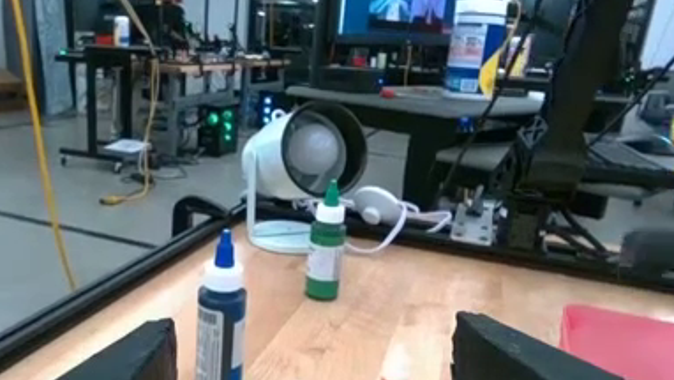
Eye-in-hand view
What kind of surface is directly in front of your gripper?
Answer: It is a light wooden tabletop with a black edge.
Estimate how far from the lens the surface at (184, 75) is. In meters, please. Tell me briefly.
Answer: Maybe 3.53 meters.
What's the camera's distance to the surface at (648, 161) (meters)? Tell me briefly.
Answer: Looks like 0.98 meters.
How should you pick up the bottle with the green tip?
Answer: Grip it gently around the middle of its body, keeping it upright and not squeezing hard enough to push out what's inside.
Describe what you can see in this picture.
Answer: Two small squeeze bottles, one blue and one green, stand on a wooden table with a white lamp behind them and a red object at the right, in a workshop-like room with desks, cables and a monitor.
